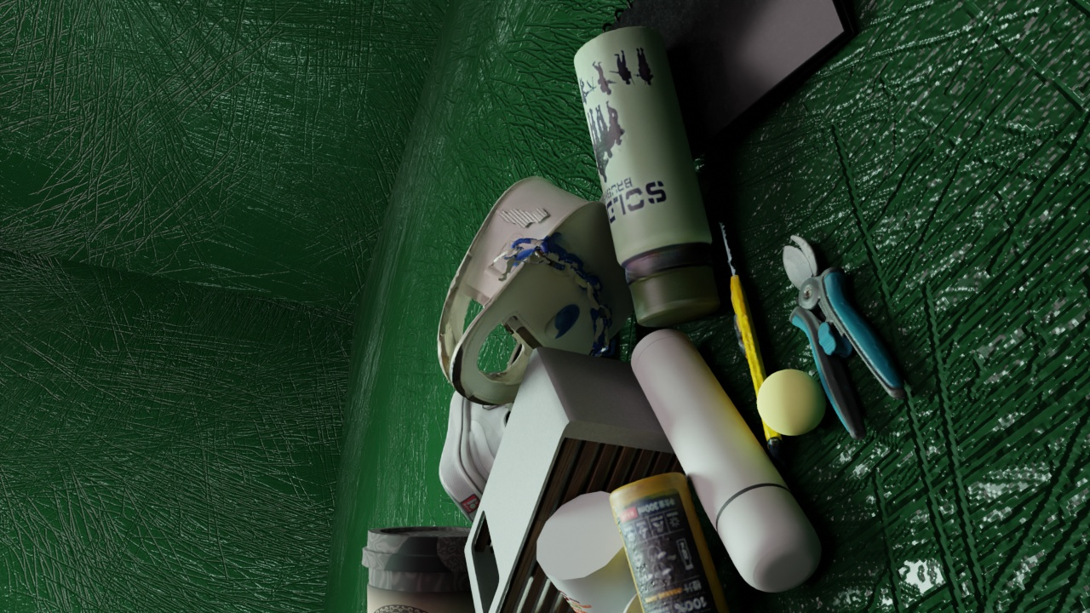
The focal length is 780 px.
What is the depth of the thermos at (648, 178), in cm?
62.6
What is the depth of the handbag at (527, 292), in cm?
68.5
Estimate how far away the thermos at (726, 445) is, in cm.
53.3
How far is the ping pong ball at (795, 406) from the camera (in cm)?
47.4
